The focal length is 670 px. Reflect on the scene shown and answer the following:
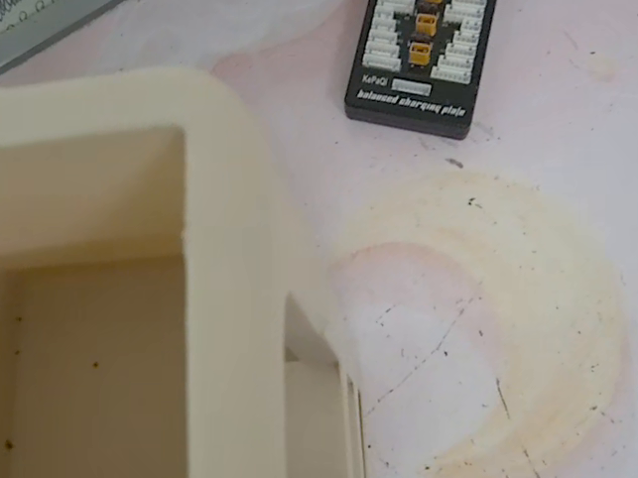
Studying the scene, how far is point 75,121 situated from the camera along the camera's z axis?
0.275 feet

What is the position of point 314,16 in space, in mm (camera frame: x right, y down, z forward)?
(-5, -124, 398)

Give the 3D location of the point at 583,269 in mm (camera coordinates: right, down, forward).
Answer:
(130, 14, 352)

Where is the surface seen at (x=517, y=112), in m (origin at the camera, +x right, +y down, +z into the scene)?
(0.104, -0.064, 0.373)

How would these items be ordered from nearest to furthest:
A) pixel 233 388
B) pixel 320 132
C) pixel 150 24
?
1. pixel 233 388
2. pixel 320 132
3. pixel 150 24

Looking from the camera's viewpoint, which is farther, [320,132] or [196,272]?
[320,132]

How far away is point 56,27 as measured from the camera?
420 millimetres

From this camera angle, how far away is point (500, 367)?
1.131 feet

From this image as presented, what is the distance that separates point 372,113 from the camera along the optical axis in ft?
1.208

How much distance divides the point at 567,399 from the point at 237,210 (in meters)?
0.301

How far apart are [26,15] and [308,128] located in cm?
21.3

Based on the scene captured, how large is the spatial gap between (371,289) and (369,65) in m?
0.114

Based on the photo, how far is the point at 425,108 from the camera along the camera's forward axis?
0.361m

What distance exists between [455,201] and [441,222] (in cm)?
1.3

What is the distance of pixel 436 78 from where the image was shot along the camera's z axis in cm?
36.4

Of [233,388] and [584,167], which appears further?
[584,167]

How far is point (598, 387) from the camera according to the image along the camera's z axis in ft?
1.111

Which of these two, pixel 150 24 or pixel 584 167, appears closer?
pixel 584 167

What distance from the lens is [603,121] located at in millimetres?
368

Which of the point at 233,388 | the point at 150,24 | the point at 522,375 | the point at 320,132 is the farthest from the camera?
the point at 150,24

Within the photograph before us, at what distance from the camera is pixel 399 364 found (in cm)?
34.9

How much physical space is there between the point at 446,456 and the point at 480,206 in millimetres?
121

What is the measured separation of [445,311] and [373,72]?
0.412ft
